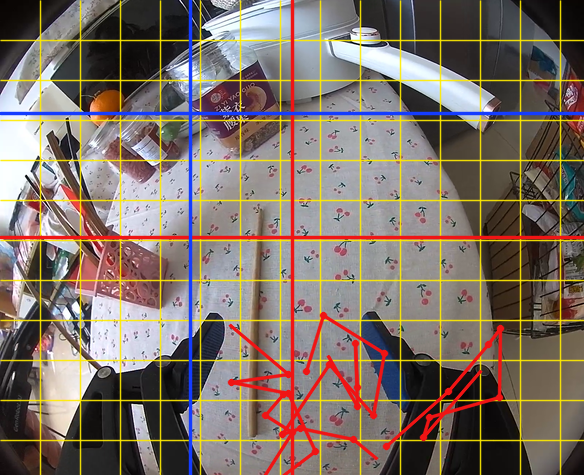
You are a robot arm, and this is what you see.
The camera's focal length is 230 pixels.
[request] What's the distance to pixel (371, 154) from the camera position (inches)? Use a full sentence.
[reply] From the viewpoint of this photo, pixel (371, 154) is 9.0 inches away.
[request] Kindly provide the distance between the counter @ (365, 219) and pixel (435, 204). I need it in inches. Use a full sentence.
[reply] Pixel (435, 204) lies at a distance from the counter @ (365, 219) of about 3.1 inches.
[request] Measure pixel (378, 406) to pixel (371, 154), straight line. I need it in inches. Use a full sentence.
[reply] Between pixel (378, 406) and pixel (371, 154), the distance is 10.1 inches.
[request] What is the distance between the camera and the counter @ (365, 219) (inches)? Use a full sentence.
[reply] In this image, the depth of the counter @ (365, 219) is roughly 8.2 inches.
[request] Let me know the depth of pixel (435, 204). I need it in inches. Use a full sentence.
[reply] Judging by eye, pixel (435, 204) is 7.5 inches from the camera.
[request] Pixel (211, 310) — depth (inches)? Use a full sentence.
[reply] Seen from the camera, pixel (211, 310) lies at a depth of 8.8 inches.
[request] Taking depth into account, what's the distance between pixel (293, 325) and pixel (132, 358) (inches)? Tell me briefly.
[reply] Straight-line distance, pixel (293, 325) to pixel (132, 358): 9.6 inches.
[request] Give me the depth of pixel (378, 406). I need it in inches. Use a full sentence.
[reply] Measured from the camera, pixel (378, 406) is 5.8 inches away.
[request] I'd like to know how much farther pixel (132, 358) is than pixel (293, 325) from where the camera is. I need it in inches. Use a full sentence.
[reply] The depth gap between pixel (293, 325) and the farther pixel (132, 358) is 1.5 inches.
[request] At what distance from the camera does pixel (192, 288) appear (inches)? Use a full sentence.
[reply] Pixel (192, 288) appears at a camera distance of 9.4 inches.
